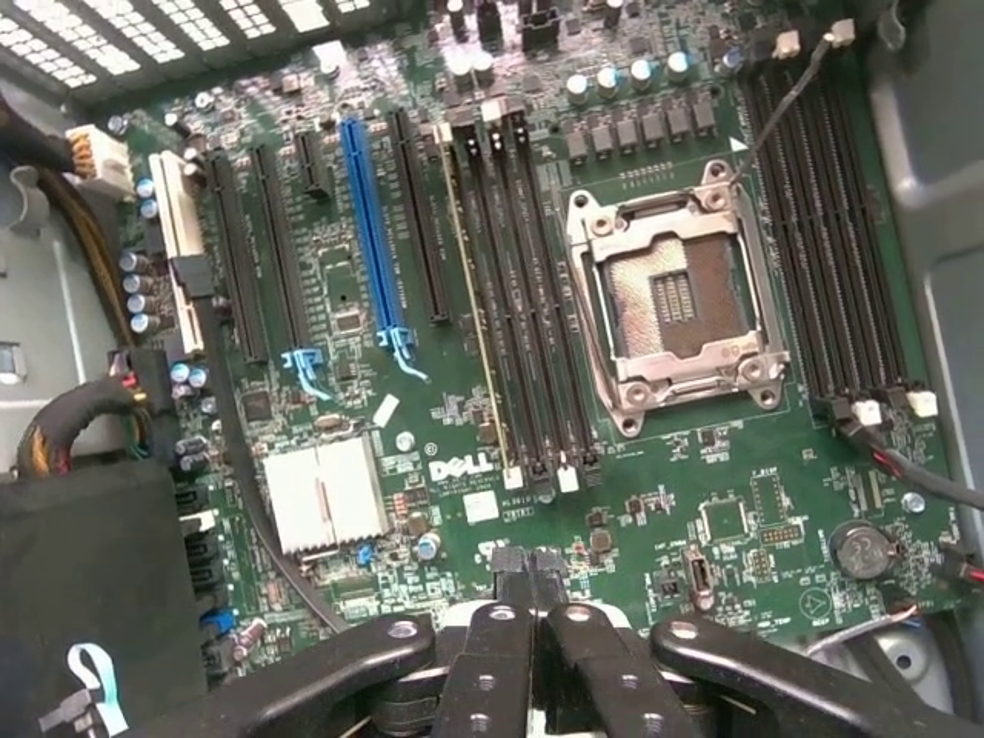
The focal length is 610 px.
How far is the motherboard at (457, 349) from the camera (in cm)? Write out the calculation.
True size ≈ 31.0 cm
Opposite edges: (178, 402), (903, 265)
Size in the image = √((903 - 178)² + (402 - 265)²) = 738 px
Depth = focal length × true size / size in the image = 610 × 31.0 / 738 = 25.6 cm
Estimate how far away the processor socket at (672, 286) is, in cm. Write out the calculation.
True size ≈ 8.4 cm
Opposite edges: (653, 196), (697, 399)
Size in the image = √((697 - 653)² + (399 - 196)²) = 208 px
Depth = focal length × true size / size in the image = 610 × 8.4 / 208 = 24.6 cm
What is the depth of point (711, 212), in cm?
24.2
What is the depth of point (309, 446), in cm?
26.2
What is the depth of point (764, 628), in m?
0.244
